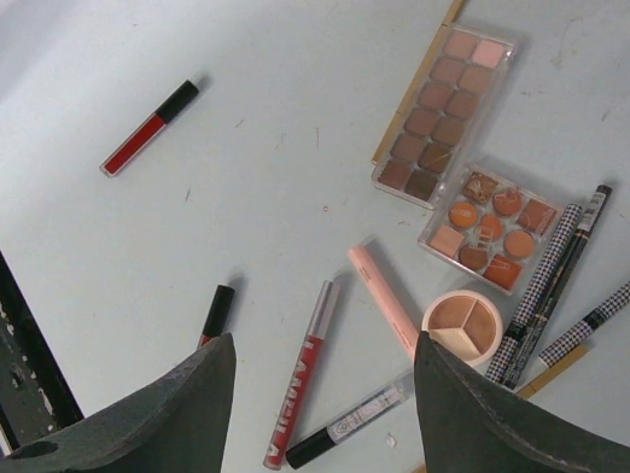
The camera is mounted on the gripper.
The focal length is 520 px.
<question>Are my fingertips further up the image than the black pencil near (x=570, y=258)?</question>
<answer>no</answer>
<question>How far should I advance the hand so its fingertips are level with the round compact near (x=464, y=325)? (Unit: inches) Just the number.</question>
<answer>4.2</answer>
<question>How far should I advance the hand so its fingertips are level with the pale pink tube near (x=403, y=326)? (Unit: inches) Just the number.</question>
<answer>4.5</answer>
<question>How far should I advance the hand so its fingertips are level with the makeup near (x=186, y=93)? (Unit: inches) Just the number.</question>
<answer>12.1</answer>
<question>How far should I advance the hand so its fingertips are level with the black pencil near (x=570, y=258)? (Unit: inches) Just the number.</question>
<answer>5.4</answer>
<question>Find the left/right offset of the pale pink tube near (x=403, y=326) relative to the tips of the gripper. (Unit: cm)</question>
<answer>right by 5.1</answer>
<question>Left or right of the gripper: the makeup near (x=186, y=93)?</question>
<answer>left</answer>
